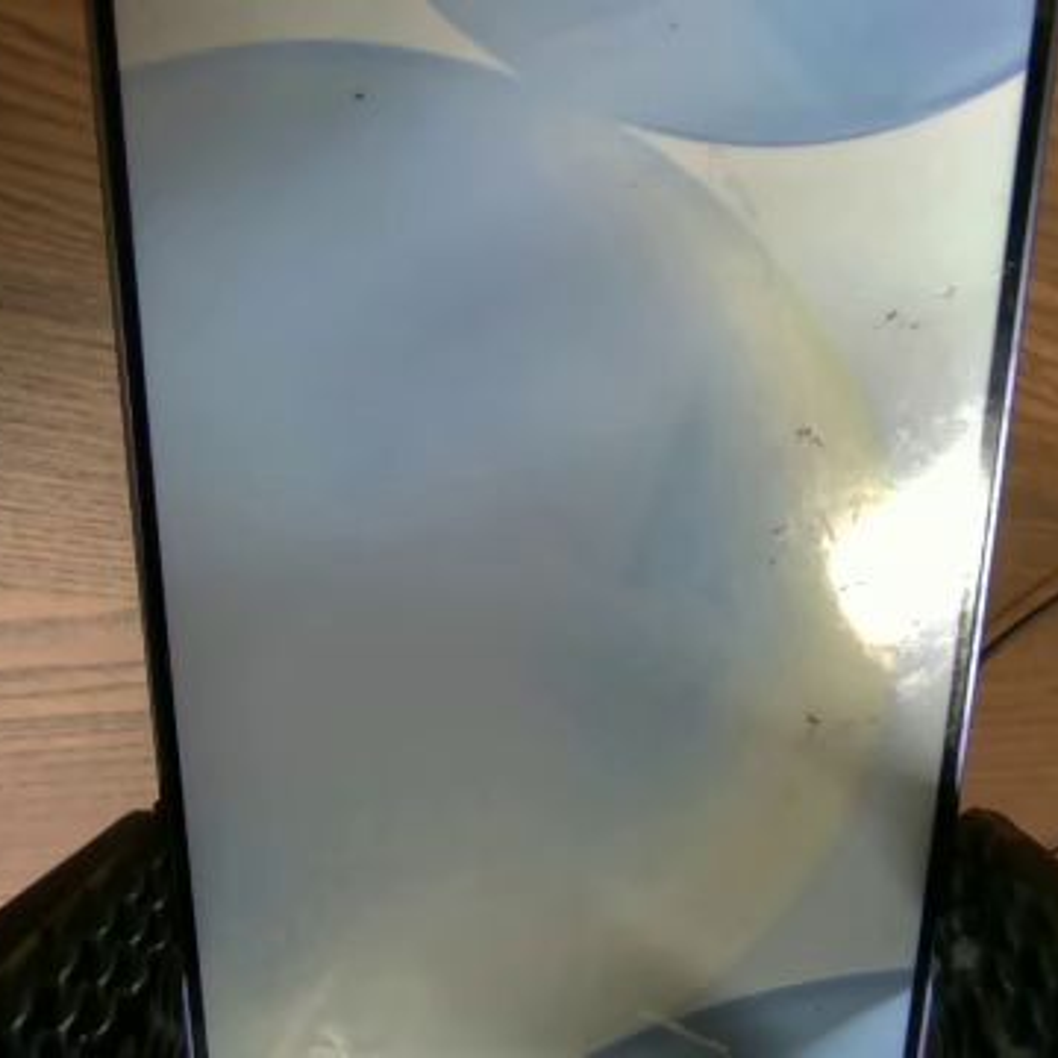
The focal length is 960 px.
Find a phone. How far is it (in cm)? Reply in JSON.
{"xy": [568, 254], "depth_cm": 7.7}
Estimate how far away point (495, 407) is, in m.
0.081
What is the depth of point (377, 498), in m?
0.082
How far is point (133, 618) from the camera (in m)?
0.281
